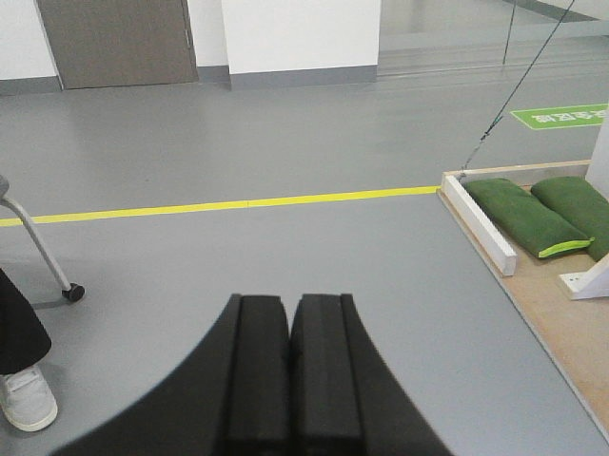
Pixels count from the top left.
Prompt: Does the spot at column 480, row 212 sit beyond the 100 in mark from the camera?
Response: no

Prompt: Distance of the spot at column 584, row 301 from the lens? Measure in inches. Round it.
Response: 52 in

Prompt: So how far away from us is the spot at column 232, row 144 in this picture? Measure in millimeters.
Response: 2357 mm

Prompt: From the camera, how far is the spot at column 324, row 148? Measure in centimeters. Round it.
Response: 227 cm

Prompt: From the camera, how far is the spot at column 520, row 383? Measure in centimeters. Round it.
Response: 112 cm

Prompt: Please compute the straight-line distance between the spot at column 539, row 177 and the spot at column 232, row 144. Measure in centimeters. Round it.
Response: 138 cm

